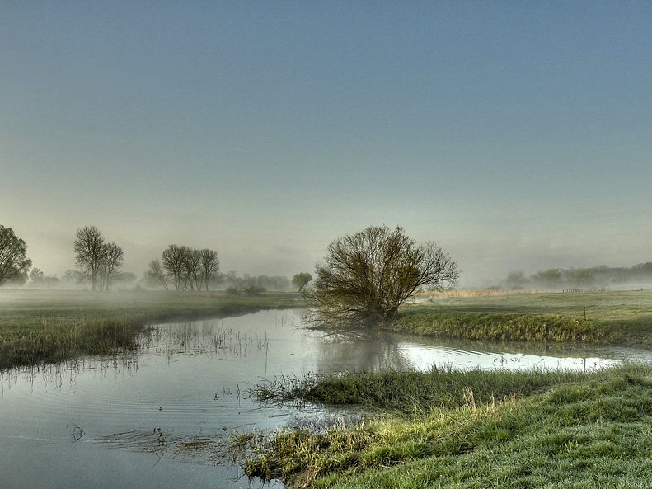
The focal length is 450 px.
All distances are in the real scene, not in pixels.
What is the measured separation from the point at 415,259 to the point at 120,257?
61627 mm

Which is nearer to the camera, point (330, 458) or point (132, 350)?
point (330, 458)

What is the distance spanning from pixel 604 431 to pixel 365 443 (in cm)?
402

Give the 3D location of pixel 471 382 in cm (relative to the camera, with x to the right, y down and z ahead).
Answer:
(428, 403, 1316)

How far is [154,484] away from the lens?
314 inches

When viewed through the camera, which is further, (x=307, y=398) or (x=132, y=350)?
(x=132, y=350)

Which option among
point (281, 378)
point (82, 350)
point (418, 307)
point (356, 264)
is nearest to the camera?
point (281, 378)

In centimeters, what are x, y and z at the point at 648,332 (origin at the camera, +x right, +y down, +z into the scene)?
(1778, 488, 2445)

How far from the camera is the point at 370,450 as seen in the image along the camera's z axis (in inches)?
312

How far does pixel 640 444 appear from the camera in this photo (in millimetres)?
6366

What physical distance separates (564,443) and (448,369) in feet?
27.4

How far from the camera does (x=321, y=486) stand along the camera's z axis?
279 inches

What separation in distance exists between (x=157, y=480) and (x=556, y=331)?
25.8m

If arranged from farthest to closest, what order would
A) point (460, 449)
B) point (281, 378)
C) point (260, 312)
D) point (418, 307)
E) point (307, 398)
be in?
point (260, 312), point (418, 307), point (281, 378), point (307, 398), point (460, 449)

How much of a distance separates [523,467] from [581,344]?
22.4 metres

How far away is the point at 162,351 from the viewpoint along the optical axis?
75.4 feet

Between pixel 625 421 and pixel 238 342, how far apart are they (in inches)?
838

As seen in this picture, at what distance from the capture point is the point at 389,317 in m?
33.7

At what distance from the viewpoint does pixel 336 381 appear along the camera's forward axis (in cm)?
1445

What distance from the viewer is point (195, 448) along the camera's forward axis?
31.3 ft

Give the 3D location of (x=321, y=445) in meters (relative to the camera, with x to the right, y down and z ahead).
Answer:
(-0.07, 3.93, 8.89)

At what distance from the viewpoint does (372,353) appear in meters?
24.4
